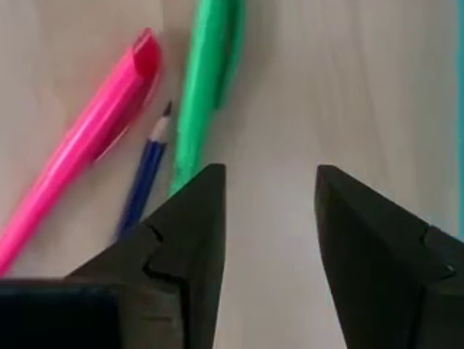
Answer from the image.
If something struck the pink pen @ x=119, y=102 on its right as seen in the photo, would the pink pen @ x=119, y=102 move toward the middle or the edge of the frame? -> the edge
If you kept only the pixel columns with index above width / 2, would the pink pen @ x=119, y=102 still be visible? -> no
